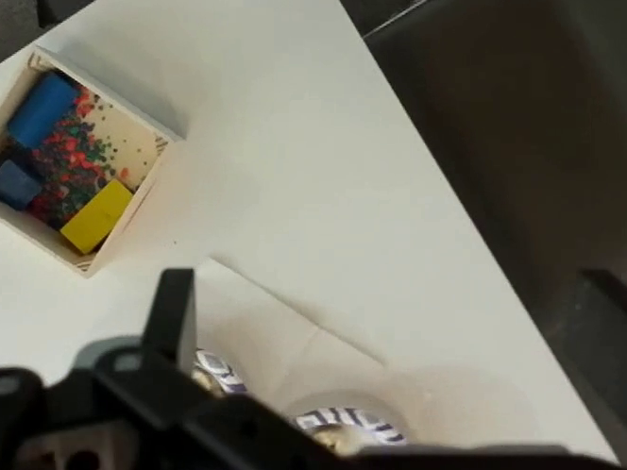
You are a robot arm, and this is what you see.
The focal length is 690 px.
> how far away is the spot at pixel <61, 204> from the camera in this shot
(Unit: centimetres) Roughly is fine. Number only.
58
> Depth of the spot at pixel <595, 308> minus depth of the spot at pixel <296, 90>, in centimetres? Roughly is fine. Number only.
-43
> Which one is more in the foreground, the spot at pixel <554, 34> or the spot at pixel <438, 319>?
spot at pixel <438, 319>
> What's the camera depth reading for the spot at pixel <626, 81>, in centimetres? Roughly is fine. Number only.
99
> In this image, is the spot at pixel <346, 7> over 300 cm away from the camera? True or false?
false
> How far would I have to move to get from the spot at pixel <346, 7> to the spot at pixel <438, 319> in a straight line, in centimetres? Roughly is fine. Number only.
86
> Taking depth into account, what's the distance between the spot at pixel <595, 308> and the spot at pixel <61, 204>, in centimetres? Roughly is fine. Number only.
51
